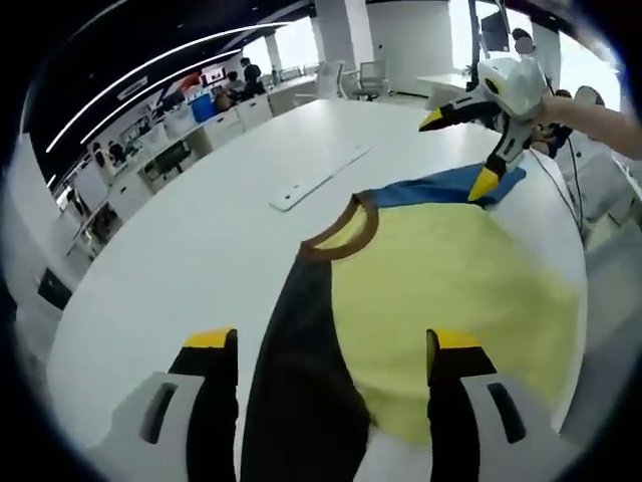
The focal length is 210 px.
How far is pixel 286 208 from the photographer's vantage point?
0.368m

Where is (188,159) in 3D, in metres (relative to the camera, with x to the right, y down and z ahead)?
(-2.115, -1.191, 2.444)

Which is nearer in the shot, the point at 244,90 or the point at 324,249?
the point at 324,249

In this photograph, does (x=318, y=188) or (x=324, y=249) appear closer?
(x=324, y=249)

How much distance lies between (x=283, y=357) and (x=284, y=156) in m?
0.484

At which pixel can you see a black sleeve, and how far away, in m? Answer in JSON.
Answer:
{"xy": [301, 372], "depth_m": 0.186}

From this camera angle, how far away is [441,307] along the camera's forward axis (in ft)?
0.680

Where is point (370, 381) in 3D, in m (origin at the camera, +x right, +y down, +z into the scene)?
(0.038, 0.135, 0.169)

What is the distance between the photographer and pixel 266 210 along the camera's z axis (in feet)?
1.243

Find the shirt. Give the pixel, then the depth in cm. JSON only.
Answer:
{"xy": [451, 291], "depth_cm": 21.7}

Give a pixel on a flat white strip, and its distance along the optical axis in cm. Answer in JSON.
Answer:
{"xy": [319, 178], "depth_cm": 42.0}

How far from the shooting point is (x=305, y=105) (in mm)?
933

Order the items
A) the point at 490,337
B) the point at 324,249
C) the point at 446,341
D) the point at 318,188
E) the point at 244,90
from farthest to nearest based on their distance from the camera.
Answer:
the point at 244,90 → the point at 318,188 → the point at 324,249 → the point at 490,337 → the point at 446,341

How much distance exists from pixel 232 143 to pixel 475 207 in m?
0.845

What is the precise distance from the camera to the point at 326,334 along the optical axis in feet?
0.697

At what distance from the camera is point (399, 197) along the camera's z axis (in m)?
0.341

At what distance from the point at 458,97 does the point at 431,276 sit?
0.263m

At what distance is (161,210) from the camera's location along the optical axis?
48.9 cm

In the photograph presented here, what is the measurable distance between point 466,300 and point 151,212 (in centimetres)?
81.0

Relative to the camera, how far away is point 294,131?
0.664m
